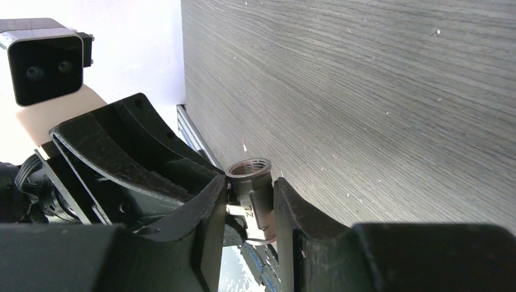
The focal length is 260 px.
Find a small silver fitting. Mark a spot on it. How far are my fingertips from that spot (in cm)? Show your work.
Where the fingertips would meet: pixel (249, 181), depth ~ 14.9 cm
Small silver fitting: pixel (251, 191), depth ~ 13.6 cm
Forward = object depth - fingertip depth = 13.6 - 14.9 = -1.3 cm
Right of the fingertips ~ 0.1 cm
Down from the fingertips ~ 0.4 cm
Distance = sqrt(forward**2 + right**2 + down**2) = sqrt((-1.3)**2 + 0.1**2 + 0.4**2) = 1.4 cm
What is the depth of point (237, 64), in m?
0.356
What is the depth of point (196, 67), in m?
0.520
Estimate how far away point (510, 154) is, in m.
0.121
